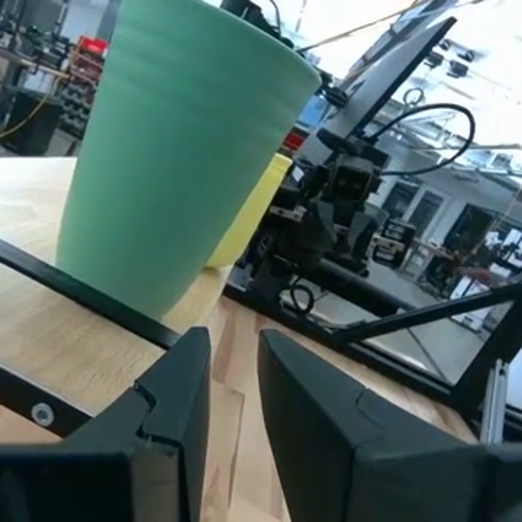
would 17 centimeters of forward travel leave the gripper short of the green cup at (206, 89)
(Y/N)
N
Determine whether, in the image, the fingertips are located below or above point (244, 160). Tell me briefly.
The fingertips appear below point (244, 160) in the image.
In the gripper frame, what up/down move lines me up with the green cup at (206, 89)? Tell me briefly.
Shift 5.8 centimeters up.
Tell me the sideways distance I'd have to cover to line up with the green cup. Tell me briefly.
Estimate: 0.6 centimeters left.
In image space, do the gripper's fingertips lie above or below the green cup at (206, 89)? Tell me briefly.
The gripper's fingertips appear below the green cup at (206, 89) in the image.
